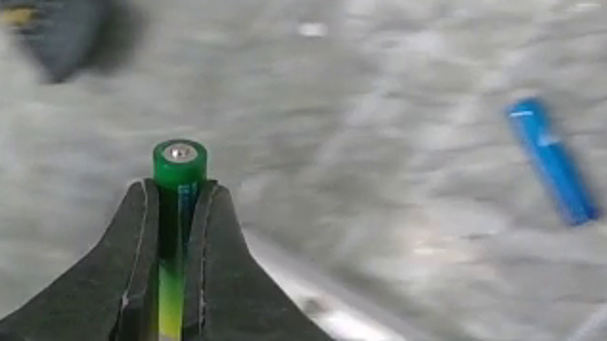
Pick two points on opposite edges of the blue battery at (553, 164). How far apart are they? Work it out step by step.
True span ≈ 4.3 cm
Edges: (519, 100), (585, 221)
Apparent span = √((585 − 519)² + (221 − 100)²) = 138 px
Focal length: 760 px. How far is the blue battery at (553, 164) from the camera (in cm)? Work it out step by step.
Distance = focal length × true span / apparent span = 760 × 4.3 / 138 = 23.7 cm
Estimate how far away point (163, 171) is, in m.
0.137
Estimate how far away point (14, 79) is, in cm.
38.9
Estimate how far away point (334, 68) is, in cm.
29.0
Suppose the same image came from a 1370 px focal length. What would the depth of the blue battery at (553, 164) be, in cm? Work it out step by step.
Distance = focal length × true span / apparent span = 1370 × 4.3 / 138 = 42.7 cm
